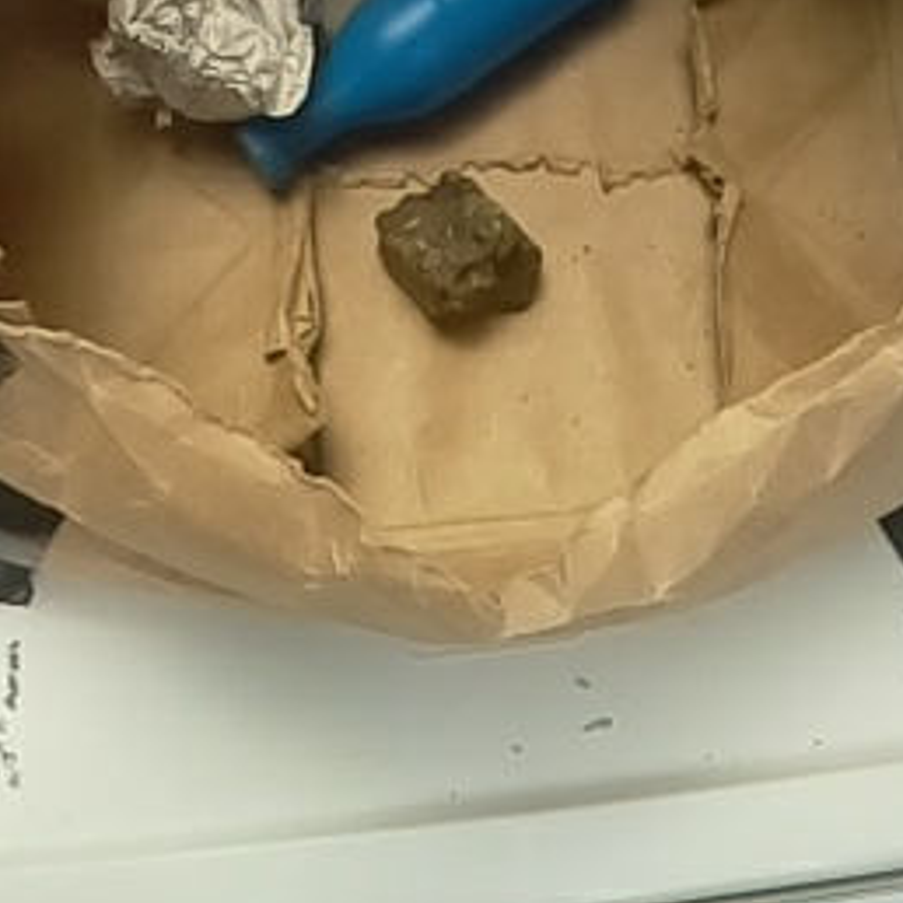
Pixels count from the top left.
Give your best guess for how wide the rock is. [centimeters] roughly 4.0 centimetres
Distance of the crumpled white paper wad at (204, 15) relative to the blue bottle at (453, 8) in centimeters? roughly 6.2 centimetres
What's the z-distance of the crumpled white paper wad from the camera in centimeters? roughly 25.1 centimetres
